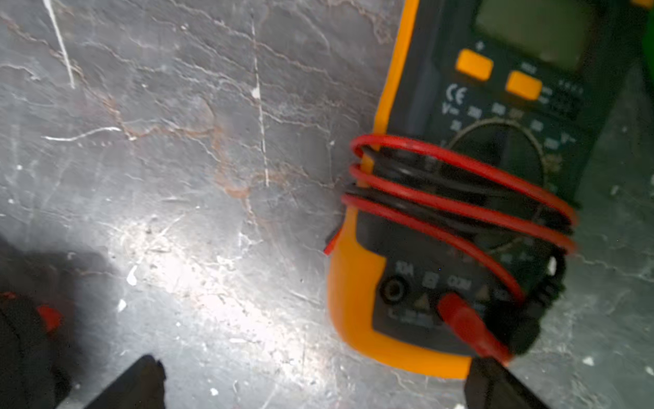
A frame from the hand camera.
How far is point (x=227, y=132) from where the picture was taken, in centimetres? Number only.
14.2
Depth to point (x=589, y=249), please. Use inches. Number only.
5.9
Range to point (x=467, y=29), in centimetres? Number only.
9.3
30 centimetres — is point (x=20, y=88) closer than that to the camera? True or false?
True.
